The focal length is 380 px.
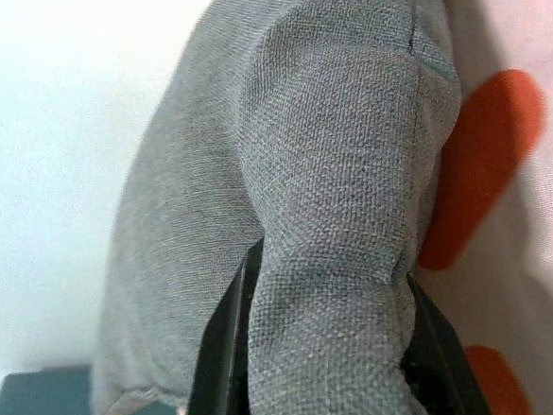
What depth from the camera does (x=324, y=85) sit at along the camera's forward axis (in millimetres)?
86

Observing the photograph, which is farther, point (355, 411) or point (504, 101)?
point (504, 101)

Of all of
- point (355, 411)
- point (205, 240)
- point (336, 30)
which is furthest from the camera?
point (205, 240)

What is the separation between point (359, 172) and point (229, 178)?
6.1cm

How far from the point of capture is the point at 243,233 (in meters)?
0.12

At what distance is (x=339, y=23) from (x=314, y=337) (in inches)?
3.23

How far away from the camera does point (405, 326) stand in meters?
0.07

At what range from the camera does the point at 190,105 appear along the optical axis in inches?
5.89

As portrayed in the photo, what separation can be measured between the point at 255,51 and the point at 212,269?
0.07 m

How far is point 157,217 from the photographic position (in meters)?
0.15

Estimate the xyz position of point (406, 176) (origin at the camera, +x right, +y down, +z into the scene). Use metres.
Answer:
(0.025, -0.006, 0.074)

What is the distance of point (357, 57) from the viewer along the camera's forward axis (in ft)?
0.30

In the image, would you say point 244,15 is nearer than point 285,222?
No

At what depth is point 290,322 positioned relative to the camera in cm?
6.4

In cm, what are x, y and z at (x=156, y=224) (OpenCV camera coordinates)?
(-4.6, 0.6, 14.8)

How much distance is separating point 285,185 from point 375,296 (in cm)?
2.8

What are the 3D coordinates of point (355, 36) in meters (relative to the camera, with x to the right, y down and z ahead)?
(0.021, -0.045, 0.099)

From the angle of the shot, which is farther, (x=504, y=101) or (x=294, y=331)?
(x=504, y=101)

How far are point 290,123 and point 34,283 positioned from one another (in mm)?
944

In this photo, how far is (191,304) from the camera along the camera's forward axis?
13.4cm

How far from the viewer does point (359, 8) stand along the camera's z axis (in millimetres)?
105

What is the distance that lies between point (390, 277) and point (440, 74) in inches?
2.51

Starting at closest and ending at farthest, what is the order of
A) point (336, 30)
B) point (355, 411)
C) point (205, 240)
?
point (355, 411) < point (336, 30) < point (205, 240)
